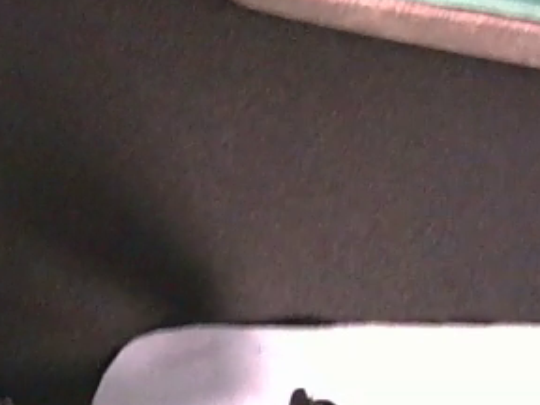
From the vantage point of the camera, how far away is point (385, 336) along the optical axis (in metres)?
0.12

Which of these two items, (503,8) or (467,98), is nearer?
(503,8)

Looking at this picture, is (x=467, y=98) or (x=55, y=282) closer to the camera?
(x=55, y=282)

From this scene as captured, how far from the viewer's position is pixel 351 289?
11.7 cm

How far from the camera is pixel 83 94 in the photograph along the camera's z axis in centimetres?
9.4

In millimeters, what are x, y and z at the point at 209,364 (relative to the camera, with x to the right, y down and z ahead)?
(-9, 23, 107)

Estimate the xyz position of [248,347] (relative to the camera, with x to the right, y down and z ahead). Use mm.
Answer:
(-3, 21, 110)

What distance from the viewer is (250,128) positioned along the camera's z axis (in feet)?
0.35

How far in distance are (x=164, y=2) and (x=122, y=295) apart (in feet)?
0.13

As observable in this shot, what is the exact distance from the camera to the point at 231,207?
0.11m

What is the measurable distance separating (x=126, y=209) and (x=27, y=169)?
0.57 inches

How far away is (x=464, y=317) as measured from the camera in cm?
12.8

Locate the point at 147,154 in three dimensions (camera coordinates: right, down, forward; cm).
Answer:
(-1.7, -0.7, 9.9)

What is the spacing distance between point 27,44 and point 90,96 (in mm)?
11

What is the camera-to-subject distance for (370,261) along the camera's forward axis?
11.8 centimetres

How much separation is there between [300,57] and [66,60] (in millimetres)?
34

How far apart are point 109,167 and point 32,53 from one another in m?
0.02

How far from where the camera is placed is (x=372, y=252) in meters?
0.12

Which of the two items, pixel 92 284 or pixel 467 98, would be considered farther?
pixel 467 98

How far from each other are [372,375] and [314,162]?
3.6cm

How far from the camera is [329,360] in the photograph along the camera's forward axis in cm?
11.7
